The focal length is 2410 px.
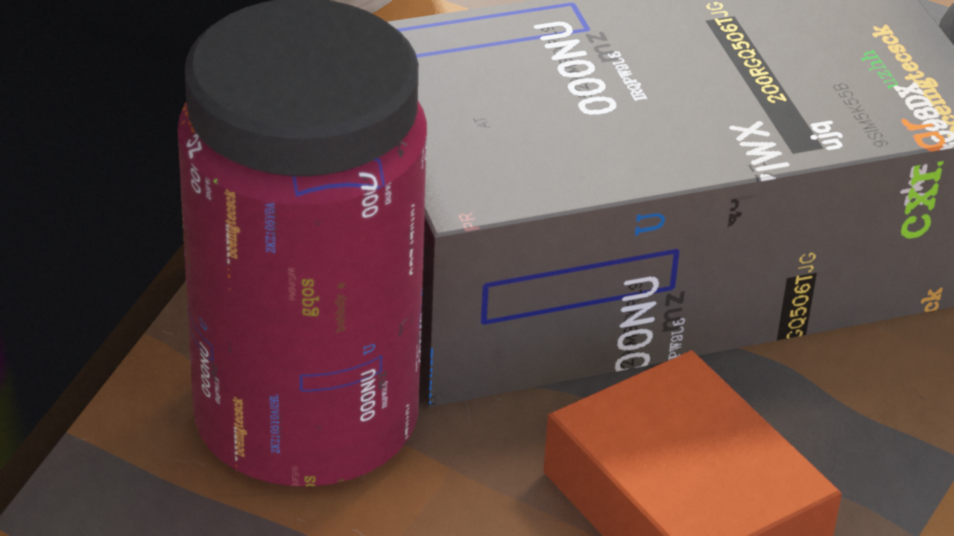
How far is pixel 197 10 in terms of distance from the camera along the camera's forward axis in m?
0.752

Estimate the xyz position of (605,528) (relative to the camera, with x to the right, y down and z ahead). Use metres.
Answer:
(0.034, 0.068, 0.631)

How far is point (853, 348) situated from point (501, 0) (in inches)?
7.79

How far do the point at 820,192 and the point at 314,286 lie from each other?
15.4cm

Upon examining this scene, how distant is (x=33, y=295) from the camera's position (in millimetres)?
676

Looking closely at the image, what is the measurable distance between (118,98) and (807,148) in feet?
0.722

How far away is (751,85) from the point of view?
26.84 inches

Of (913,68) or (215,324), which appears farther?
(913,68)

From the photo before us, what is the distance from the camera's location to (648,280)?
0.662 meters

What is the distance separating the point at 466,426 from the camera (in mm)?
664

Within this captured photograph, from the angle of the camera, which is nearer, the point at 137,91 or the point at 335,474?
the point at 335,474

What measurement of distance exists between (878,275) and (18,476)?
0.248 m

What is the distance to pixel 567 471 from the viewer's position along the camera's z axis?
63.8 centimetres

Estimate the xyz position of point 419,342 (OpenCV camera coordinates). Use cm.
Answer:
(-1.5, 2.0, 63.9)

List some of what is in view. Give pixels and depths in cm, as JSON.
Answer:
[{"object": "jar", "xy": [303, 239], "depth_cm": 58.0}]

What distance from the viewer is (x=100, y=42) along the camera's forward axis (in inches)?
30.25

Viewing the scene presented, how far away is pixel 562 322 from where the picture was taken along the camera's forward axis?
2.173 ft

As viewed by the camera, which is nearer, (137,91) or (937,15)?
(137,91)
